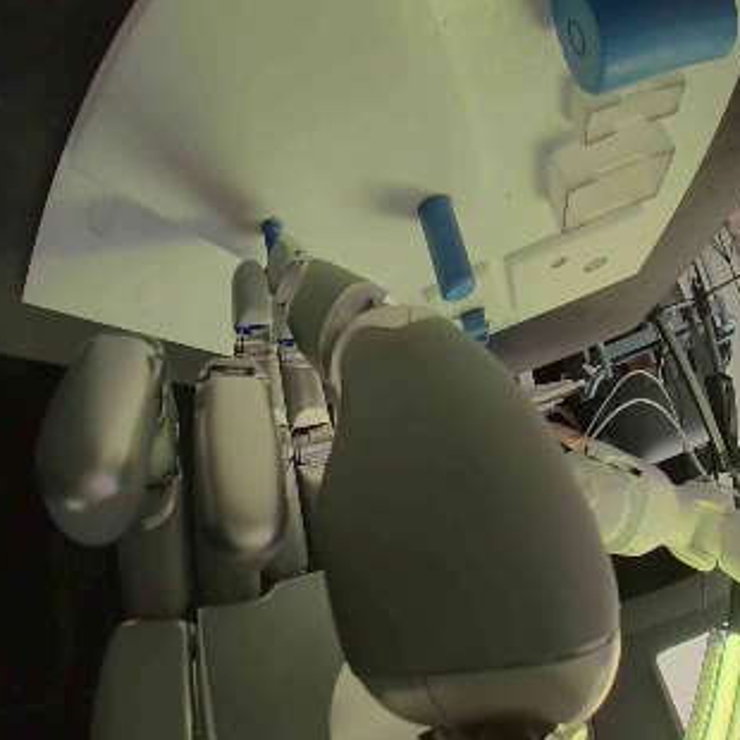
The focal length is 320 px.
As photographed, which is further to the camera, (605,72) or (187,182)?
(187,182)

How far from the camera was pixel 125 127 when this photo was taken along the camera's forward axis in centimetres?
7.4

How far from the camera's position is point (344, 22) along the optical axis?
0.072 metres

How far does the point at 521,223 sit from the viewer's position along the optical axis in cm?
18.6

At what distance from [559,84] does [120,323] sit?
261mm

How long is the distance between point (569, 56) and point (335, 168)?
9.3 centimetres

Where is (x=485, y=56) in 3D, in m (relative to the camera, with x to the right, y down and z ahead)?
(0.041, -0.089, 0.089)

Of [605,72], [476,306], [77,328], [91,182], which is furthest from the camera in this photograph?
[476,306]

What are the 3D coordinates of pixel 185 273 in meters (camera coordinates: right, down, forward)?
(-0.100, -0.042, 0.154)

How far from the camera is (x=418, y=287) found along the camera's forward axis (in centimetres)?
23.0

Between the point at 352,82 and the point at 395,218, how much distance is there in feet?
0.211

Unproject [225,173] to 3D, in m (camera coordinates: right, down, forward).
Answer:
(-0.051, -0.057, 0.100)

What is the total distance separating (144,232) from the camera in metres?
0.120

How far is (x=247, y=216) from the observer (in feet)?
0.396

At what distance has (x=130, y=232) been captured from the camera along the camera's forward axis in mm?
117

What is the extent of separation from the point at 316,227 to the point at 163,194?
0.066 meters

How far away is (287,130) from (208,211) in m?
0.041

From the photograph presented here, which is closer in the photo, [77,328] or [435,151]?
[435,151]

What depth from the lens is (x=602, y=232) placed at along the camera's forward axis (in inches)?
7.65

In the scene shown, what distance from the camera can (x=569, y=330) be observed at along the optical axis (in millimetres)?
460

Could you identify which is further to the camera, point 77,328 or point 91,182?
point 77,328

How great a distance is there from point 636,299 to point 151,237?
59.6 centimetres

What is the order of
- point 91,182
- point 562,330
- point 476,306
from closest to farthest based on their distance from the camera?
point 91,182 < point 476,306 < point 562,330
